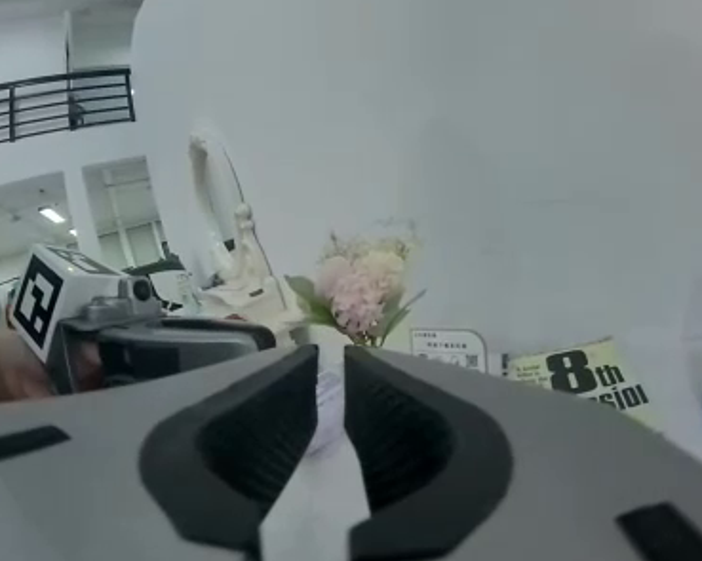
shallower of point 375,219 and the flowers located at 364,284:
the flowers located at 364,284
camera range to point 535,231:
15.9 inches
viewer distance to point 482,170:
16.5 inches
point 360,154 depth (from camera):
22.7 inches
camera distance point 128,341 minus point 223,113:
-31.5 inches
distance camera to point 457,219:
19.2 inches
